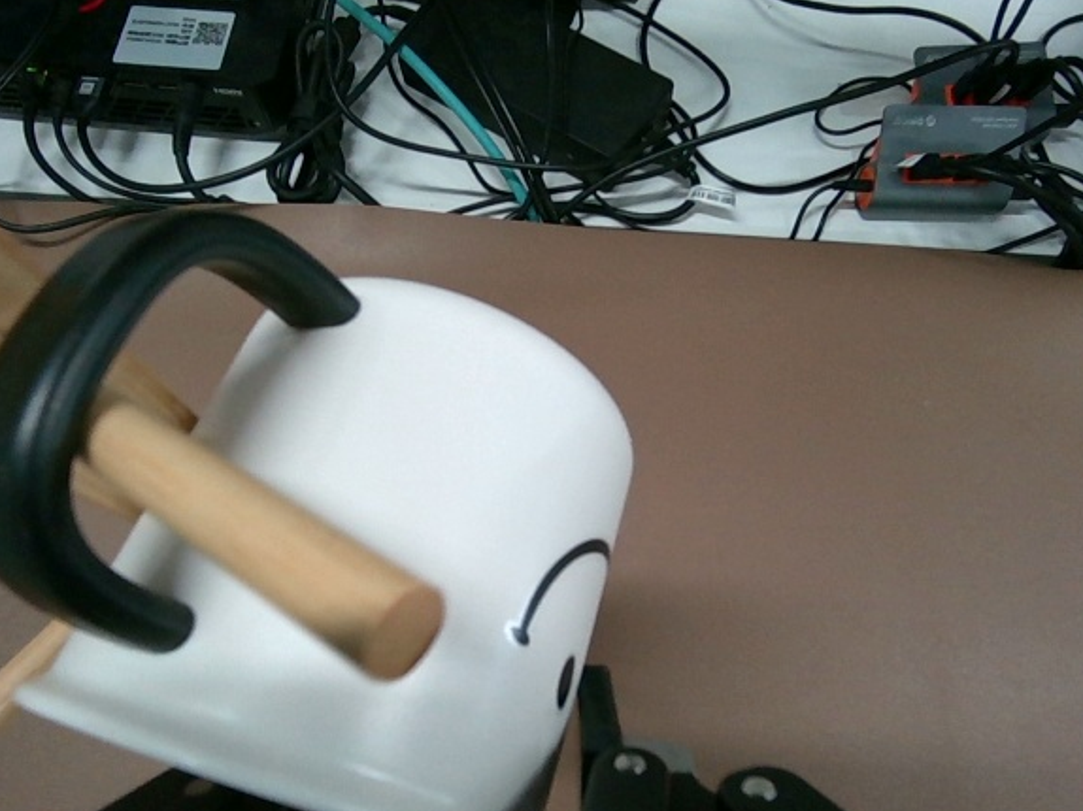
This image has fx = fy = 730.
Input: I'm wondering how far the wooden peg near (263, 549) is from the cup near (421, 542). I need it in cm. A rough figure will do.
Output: Roughly 3 cm.
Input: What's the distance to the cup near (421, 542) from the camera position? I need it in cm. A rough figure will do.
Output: Roughly 11 cm.
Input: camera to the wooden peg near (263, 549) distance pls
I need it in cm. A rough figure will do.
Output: Roughly 8 cm from the viewpoint.
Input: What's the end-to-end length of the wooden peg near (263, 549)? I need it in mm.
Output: 44 mm, roughly.
